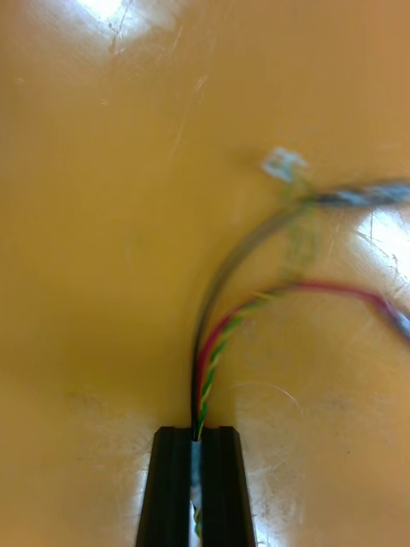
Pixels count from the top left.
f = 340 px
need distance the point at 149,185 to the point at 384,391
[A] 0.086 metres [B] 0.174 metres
[A]

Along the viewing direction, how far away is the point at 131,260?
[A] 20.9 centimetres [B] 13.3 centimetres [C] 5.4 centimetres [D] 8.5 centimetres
[D]

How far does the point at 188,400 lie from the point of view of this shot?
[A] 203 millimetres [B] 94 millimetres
[B]

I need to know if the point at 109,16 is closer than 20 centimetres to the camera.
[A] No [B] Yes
[B]

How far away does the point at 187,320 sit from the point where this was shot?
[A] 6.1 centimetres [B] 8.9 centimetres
[B]

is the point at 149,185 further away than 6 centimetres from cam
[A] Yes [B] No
[A]

